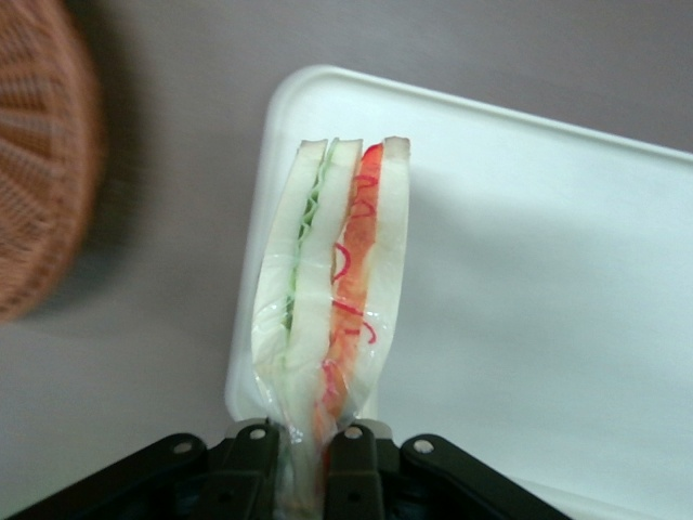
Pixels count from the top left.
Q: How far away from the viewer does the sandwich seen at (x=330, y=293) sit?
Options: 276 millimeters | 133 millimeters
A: 133 millimeters
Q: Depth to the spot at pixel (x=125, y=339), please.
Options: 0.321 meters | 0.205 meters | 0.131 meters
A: 0.321 meters
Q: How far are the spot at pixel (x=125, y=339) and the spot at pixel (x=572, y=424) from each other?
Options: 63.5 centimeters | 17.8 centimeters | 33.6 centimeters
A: 33.6 centimeters
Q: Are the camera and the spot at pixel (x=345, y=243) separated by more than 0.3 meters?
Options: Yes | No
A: No
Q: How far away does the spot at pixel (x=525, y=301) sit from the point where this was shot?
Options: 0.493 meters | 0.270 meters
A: 0.270 meters
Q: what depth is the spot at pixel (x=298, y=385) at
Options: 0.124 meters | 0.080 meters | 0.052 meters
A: 0.124 meters
